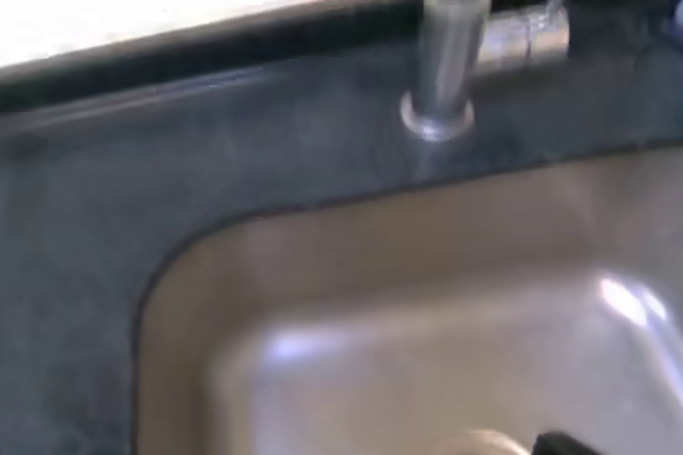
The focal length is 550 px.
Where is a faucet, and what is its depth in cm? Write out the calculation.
Location: (472, 46)
Endpoints: (421, 35), (566, 54)
Size in pixels = √((566 − 421)² + (54 − 35)²) = 146 px
Physical size ≈ 8.2 cm
Distance = focal length × physical size ÷ size in pixels = 550 × 8.2 ÷ 146 = 30.9 cm
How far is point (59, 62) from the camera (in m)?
0.342
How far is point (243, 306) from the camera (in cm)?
37.9
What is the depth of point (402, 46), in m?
0.358
